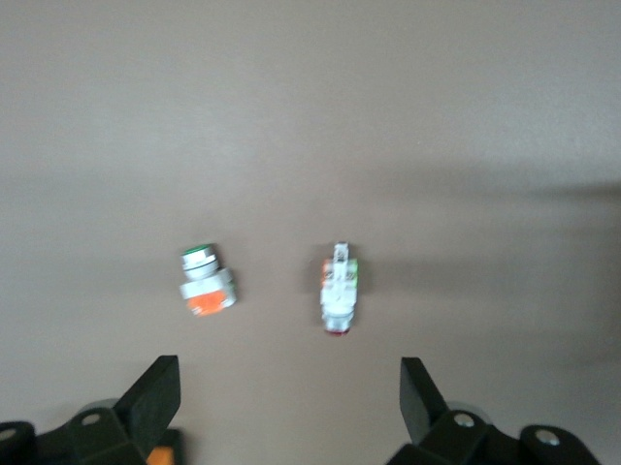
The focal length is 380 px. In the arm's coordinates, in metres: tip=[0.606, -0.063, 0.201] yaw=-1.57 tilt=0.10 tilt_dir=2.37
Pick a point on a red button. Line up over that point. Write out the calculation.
Red button: at (340, 292)
Going straight down, the gripper lands at: (318, 266)
Offset right in the image ≈ 0.021 m
Offset up in the image ≈ -0.014 m
Image right, in the arm's axes = (cos(yaw), sin(yaw)) = (cos(-1.57), sin(-1.57)) = (0.001, -1.000)
Image up, in the arm's axes = (-sin(yaw), cos(yaw)) = (1.000, 0.001)
Move = offset right × image right + offset up × image up = 0.021 × (0.001, -1.000) + (-0.014) × (1.000, 0.001) = (-0.014, -0.021) m
Target = tip + move = (0.606, -0.063) + (-0.014, -0.021) = (0.592, -0.084) m
Length of the move = √((-0.014)² + (-0.021)²) = 0.025 m
Lined up before moving (within 0.02 m)? 0.025 ≥ 0.02, so no
